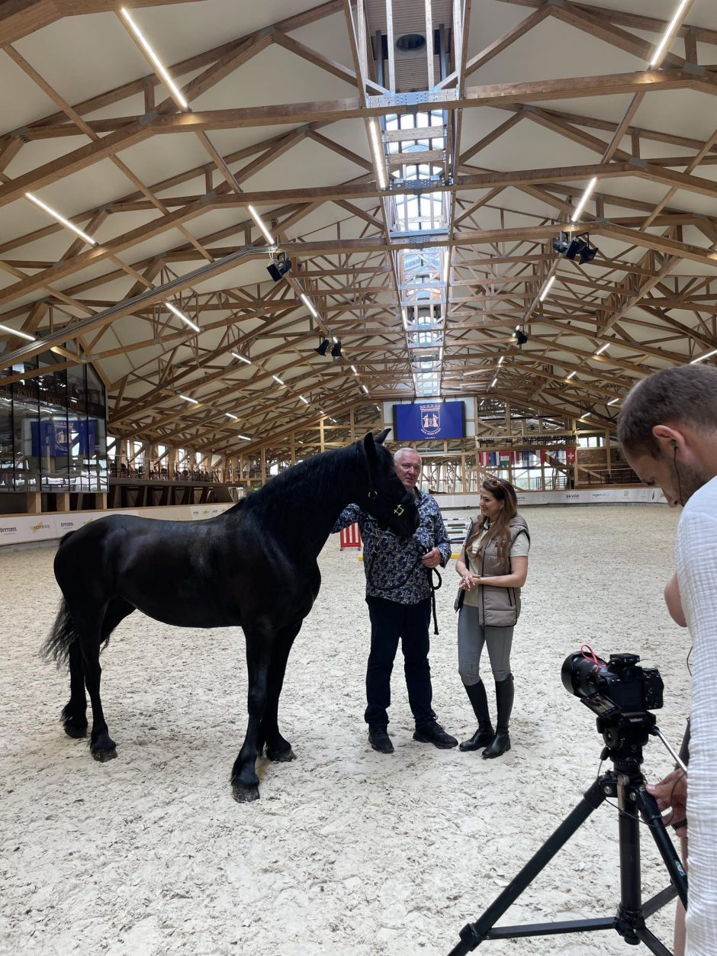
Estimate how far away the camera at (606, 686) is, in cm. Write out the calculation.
Opposite edges: (561, 677), (663, 692)
Physical span ~ 21.1 cm
Span in pixels = sqrt((663 - 561)**2 + (692 - 677)**2) = 103 px
Focal length ~ 600 px
Depth = focal length * physical span / span in pixels = 600 * 21.1 / 103 = 122.9 cm
